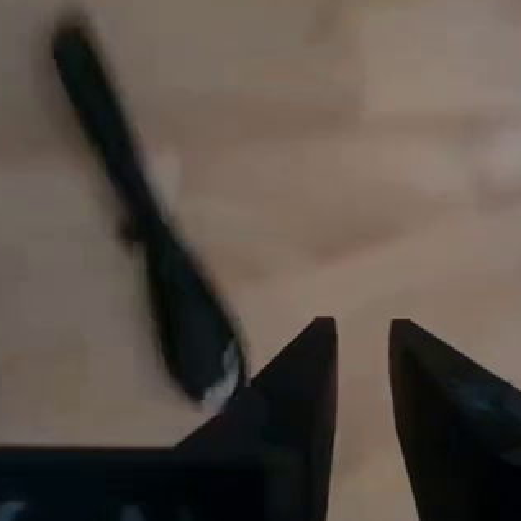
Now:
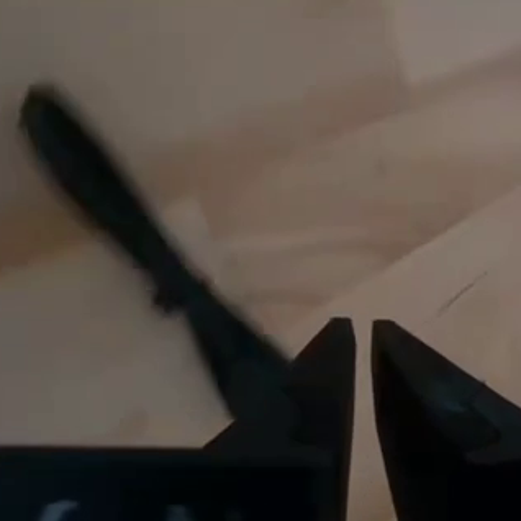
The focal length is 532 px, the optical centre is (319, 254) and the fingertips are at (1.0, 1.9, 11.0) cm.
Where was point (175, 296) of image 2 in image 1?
[141, 234]
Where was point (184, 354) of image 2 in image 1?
[134, 288]
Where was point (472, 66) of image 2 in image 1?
[415, 114]
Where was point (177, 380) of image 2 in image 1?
[122, 311]
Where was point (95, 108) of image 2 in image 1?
[112, 51]
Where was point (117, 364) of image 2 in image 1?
[72, 278]
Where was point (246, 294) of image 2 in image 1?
[201, 249]
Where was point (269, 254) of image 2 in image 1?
[227, 220]
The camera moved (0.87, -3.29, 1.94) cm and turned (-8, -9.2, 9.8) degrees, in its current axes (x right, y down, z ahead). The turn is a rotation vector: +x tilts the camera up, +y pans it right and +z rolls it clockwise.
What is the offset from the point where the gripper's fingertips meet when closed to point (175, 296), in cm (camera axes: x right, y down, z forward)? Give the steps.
Match in image 1: (141, 234)
Lens distortion: small
Without the rotation = (141, 234) rotated by (8, 9.2, -9.8) degrees = (223, 184)
Disparity in y = 184 - 296 = -112 px
Pixels from centre = 184 - 254 = -70 px
Depth = (focal length * move down - pixels from centre * move ahead) / disparity = (532 * (-3.29) - (-70) * 1.94) / (-112) = (-1750.28 - (-135.8)) / (-112) = -1614.48 / (-112) = 14.4 cm
Right of the camera = (x - centre x) * depth / focal length = (175 - 319) * 14.4 / 532 = -3.9 cm
Down from the camera = (y - centre y) * depth / focal length = (296 - 254) * 14.4 / 532 = 1.1 cm
From the fingertips = (right, down, depth) - fingertips = (-3.9, 1.1, 14.4) - (1.0, 1.9, 11.0) = (-4.9, -0.8, 3.4) cm
If I closed now, would that point be between the fingertips? no
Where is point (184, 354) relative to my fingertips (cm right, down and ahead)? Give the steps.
Match in image 1: (134, 288)
Lens distortion: small
Without the rotation = (134, 288) rotated by (8, 9.2, -9.8) degrees = (227, 237)
Disparity in y = 237 - 354 = -117 px
Pixels from centre = 237 - 254 = -17 px
Depth = (focal length * move down - pixels from centre * move ahead) / disparity = (532 * (-3.29) - (-17) * 1.94) / (-117) = (-1750.28 - (-32.98)) / (-117) = -1717.3 / (-117) = 14.7 cm
Right of the camera = (x - centre x) * depth / focal length = (184 - 319) * 14.7 / 532 = -3.7 cm
Down from the camera = (y - centre y) * depth / focal length = (354 - 254) * 14.7 / 532 = 2.8 cm
From the fingertips = (right, down, depth) - fingertips = (-3.7, 2.8, 14.7) - (1.0, 1.9, 11.0) = (-4.7, 0.9, 3.7) cm
If I closed now, would that point be between the fingertips? no
